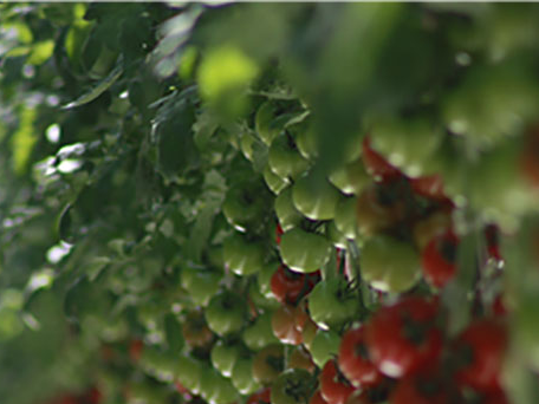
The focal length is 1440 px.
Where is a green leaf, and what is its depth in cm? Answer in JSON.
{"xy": [98, 88], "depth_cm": 128.0}
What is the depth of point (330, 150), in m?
0.800
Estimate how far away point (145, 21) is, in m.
1.366
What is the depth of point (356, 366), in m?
1.047
